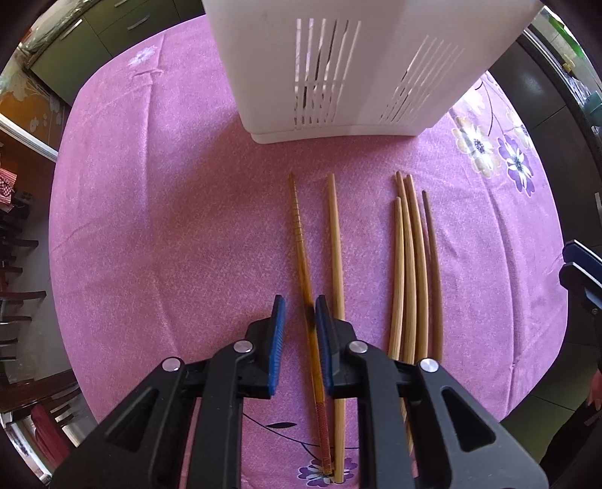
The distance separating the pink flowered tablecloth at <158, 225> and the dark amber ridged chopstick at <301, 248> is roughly ten centimetres.
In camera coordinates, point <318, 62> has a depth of eight centimetres.
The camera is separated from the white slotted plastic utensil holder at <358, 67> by eight centimetres.
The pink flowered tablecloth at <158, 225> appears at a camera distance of fourteen centimetres.
